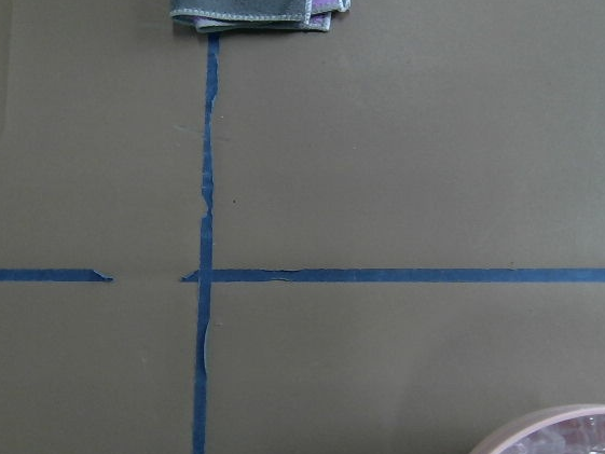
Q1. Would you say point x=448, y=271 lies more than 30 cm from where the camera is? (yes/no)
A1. Yes

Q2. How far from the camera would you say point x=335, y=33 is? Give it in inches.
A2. Roughly 15.6 in

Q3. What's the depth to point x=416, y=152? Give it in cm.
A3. Roughly 38.0 cm

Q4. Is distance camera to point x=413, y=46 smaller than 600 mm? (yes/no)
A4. Yes

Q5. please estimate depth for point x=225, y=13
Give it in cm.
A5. Roughly 39.4 cm

